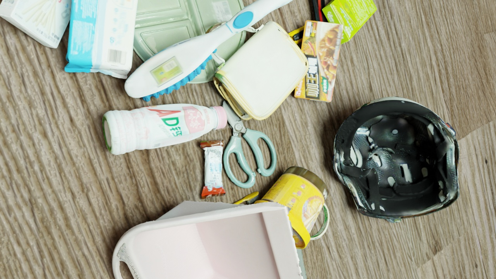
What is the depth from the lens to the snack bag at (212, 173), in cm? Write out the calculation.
Edges: (211, 140), (213, 196)
Real size across the view ≈ 9.9 cm
Size in the image = sqrt((213 - 211)^2 + (196 - 140)^2) = 56 px
Focal length ≈ 360 px
Distance = focal length * real size / size in the image = 360 * 9.9 / 56 = 63.6 cm
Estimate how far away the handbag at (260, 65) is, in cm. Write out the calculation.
Edges: (231, 107), (295, 43)
Real size across the view ≈ 16.3 cm
Size in the image = sqrt((295 - 231)^2 + (107 - 43)^2) = 91 px
Distance = focal length * real size / size in the image = 360 * 16.3 / 91 = 64.5 cm
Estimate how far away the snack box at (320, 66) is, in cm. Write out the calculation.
Edges: (324, 22), (312, 100)
Real size across the view ≈ 15.8 cm
Size in the image = sqrt((324 - 312)^2 + (100 - 22)^2) = 79 px
Distance = focal length * real size / size in the image = 360 * 15.8 / 79 = 72.0 cm
